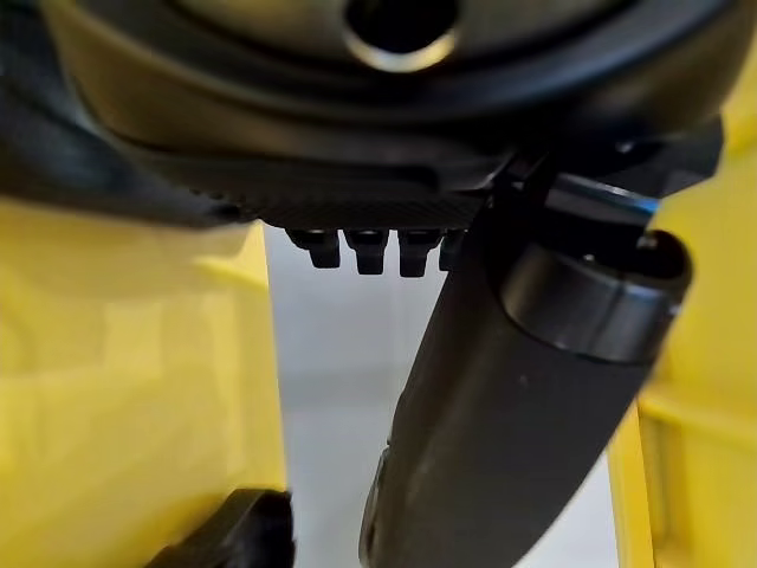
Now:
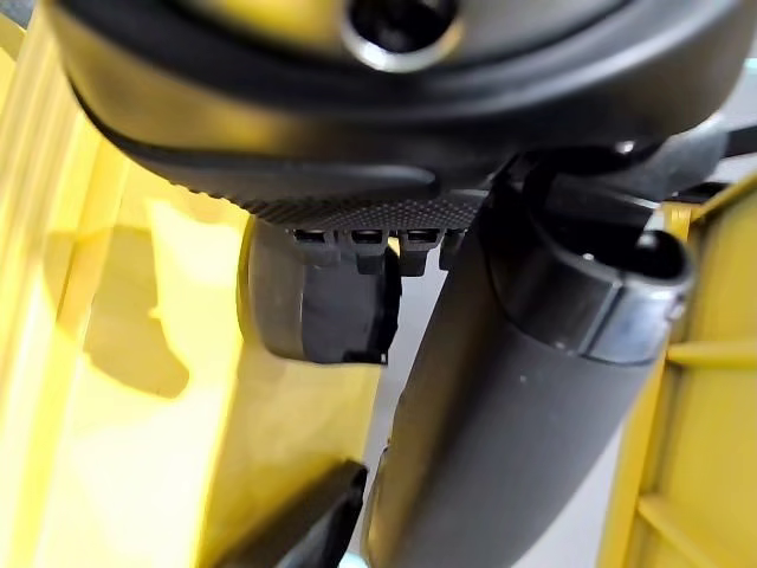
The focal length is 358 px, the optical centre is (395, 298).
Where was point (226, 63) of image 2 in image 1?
on the gripper
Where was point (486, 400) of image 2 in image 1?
on the gripper
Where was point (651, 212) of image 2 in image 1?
on the gripper
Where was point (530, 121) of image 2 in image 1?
on the gripper
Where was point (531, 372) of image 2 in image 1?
on the gripper
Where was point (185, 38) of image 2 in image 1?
on the gripper
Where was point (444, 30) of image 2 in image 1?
on the gripper
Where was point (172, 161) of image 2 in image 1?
on the gripper
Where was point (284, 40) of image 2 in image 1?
on the gripper
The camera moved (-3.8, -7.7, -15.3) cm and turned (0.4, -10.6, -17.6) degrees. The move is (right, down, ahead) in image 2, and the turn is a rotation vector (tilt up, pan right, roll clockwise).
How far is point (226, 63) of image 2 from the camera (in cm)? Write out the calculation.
Same point in image 1: it moves with the camera, so can't triangulate
Estimated depth ≈ 4.0 cm
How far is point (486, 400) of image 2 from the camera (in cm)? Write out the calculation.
Same point in image 1: it moves with the camera, so can't triangulate
Estimated depth ≈ 5.7 cm
